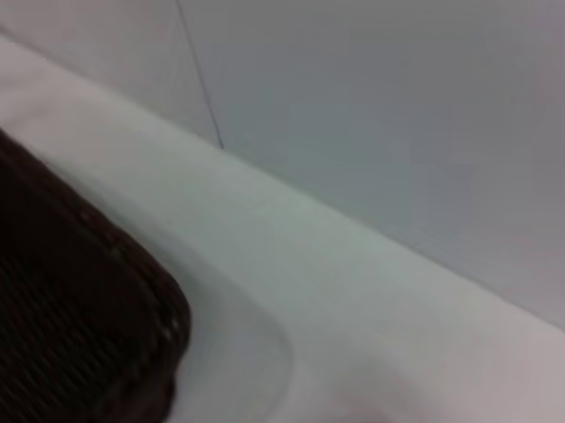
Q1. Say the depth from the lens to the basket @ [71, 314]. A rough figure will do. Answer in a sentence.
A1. The depth is 41 centimetres.

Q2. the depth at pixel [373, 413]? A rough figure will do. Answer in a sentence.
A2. It's 36 centimetres away.

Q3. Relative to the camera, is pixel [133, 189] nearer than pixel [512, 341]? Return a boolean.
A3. false

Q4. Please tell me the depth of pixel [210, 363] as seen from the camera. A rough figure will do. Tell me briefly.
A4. Roughly 39 centimetres.

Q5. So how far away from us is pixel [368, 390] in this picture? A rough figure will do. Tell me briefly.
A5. 37 centimetres.

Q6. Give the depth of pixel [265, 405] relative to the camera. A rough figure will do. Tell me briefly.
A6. Looks like 38 centimetres.

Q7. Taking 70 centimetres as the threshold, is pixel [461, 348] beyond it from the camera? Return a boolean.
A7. false

